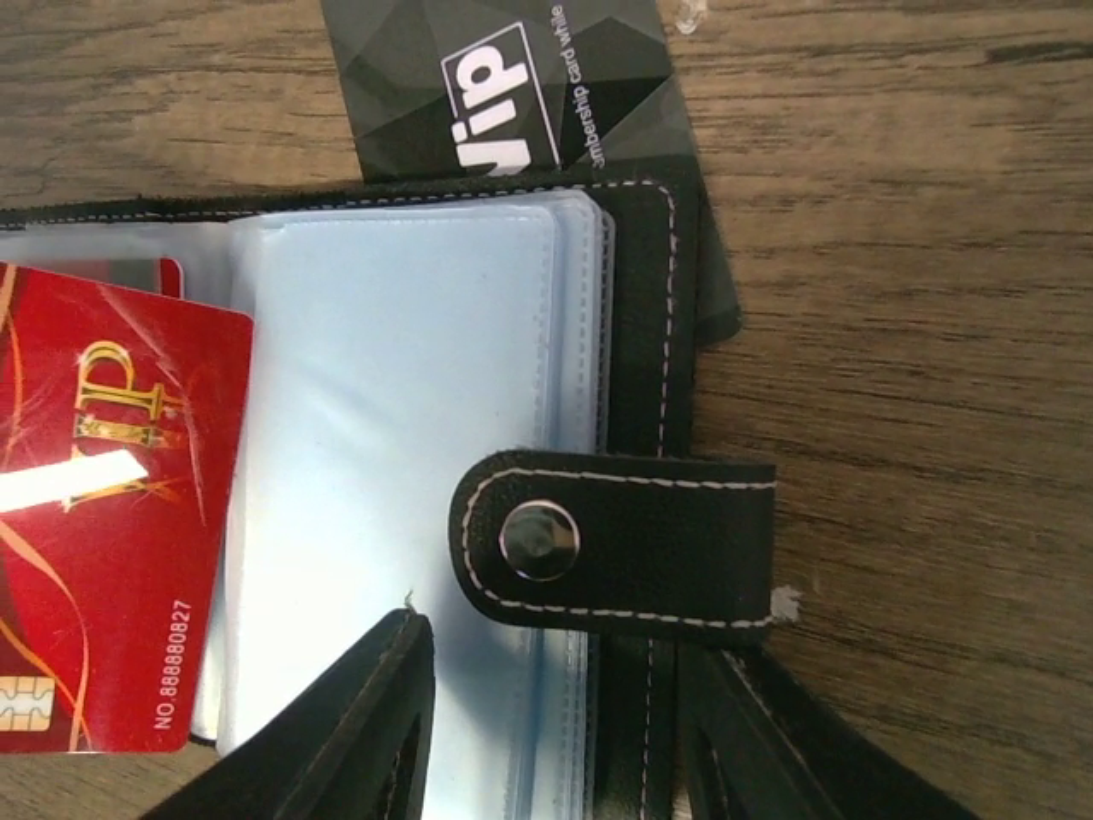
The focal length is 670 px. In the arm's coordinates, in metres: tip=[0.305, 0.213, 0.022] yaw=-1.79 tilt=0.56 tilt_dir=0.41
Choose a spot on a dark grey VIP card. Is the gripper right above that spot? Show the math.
Dark grey VIP card: pixel (456, 86)
Where the gripper would land: (554, 650)
Error right in the image: about -0.020 m
Error up in the image: about 0.088 m
Image right, in the arm's axes = (cos(yaw), sin(yaw)) = (cos(-1.79), sin(-1.79)) = (-0.217, -0.976)
Image up, in the arm's axes = (-sin(yaw), cos(yaw)) = (0.976, -0.217)
Move = error right * image right + error up * image up = -0.020 * (-0.217, -0.976) + 0.088 * (0.976, -0.217) = (0.090, 0.000) m
Goal = tip + move = (0.305, 0.213) + (0.090, 0.000) = (0.395, 0.213) m
Length of the move = sqrt(0.090^2 + 0.000^2) = 0.090 m
Lined up (within 0.02 m)? 0.090 >= 0.02, so no
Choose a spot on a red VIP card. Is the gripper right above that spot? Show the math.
Red VIP card: pixel (123, 383)
Where the gripper would land: (554, 650)
Error right in the image: about -0.068 m
Error up in the image: about 0.039 m
Image right, in the arm's axes = (cos(yaw), sin(yaw)) = (cos(-1.79), sin(-1.79)) = (-0.217, -0.976)
Image up, in the arm's axes = (-sin(yaw), cos(yaw)) = (0.976, -0.217)
Move = error right * image right + error up * image up = -0.068 * (-0.217, -0.976) + 0.039 * (0.976, -0.217) = (0.053, 0.058) m
Goal = tip + move = (0.305, 0.213) + (0.053, 0.058) = (0.358, 0.271) m
Length of the move = sqrt(0.053^2 + 0.058^2) = 0.079 m
Lined up (within 0.02 m)? 0.079 >= 0.02, so no
